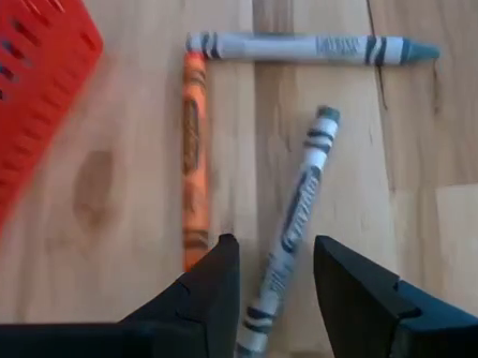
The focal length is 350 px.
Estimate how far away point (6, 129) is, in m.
0.119
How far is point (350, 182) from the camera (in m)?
0.117
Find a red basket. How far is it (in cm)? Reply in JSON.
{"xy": [0, 53], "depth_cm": 10.4}
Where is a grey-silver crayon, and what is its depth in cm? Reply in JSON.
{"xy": [262, 310], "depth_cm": 10.7}
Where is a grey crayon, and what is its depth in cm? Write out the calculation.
Pixel: (374, 50)
Edges: (186, 43), (438, 53)
Size in pixels = sqrt((438 - 186)^2 + (53 - 43)^2) = 252 px
Actual size ≈ 9.2 cm
Depth = focal length * actual size / size in pixels = 350 * 9.2 / 252 = 12.8 cm
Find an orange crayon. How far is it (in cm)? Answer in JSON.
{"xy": [195, 125], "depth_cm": 12.7}
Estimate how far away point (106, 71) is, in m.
0.149
